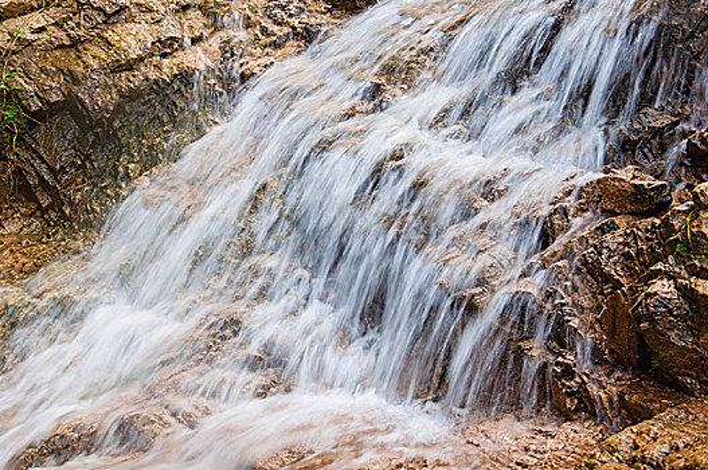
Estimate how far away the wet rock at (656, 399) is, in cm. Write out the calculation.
Opposite edges: (616, 398), (689, 398)
Physical size ≈ 35.1 cm
Size in pixels = 689 - 616 = 73 px
Focal length ≈ 520 px
Depth = focal length * physical size / size in pixels = 520 * 35.1 / 73 = 250.0 cm
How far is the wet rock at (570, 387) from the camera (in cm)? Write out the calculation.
Opposite edges: (570, 360), (570, 418)
Physical size ≈ 30.8 cm
Size in pixels = 418 - 360 = 58 px
Depth = focal length * physical size / size in pixels = 520 * 30.8 / 58 = 276.1 cm
